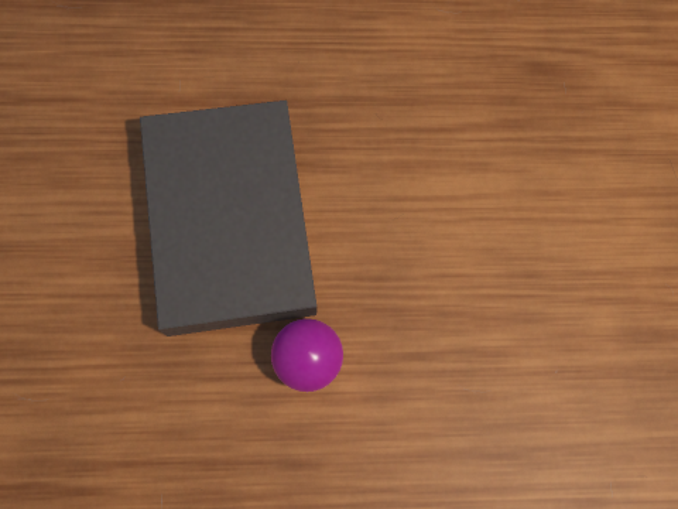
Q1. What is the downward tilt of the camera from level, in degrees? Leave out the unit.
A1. 75

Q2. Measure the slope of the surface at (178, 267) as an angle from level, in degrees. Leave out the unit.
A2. 0

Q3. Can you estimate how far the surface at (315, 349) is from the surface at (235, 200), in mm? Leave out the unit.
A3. 106

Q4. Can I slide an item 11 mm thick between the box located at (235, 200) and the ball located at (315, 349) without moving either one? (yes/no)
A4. no

